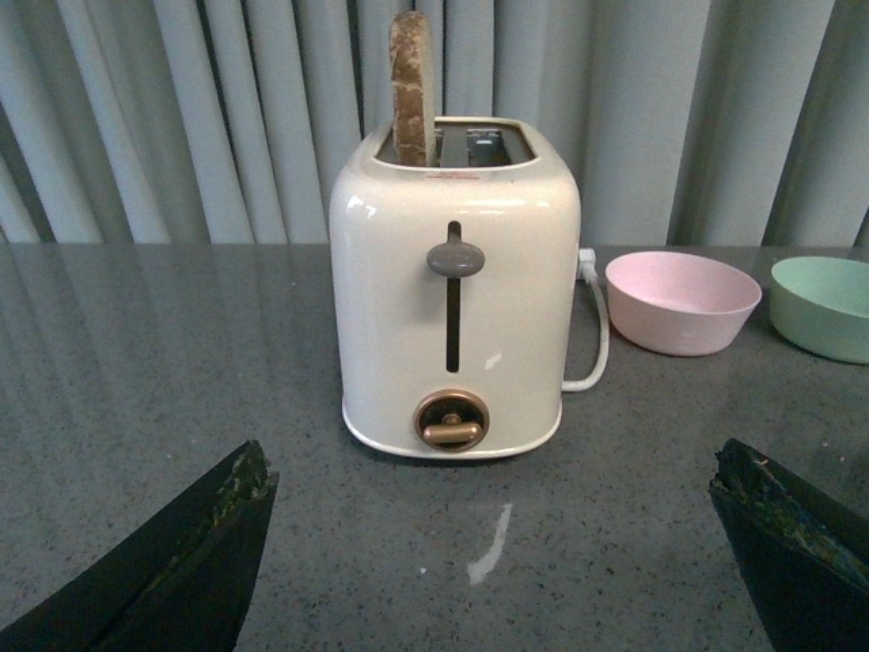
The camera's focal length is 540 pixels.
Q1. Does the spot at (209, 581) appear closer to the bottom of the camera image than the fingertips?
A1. yes

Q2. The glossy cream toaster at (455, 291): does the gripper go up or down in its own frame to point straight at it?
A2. down

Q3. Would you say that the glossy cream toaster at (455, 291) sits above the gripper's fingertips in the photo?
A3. yes

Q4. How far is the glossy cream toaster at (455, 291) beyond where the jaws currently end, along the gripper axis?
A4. approximately 0.139 metres

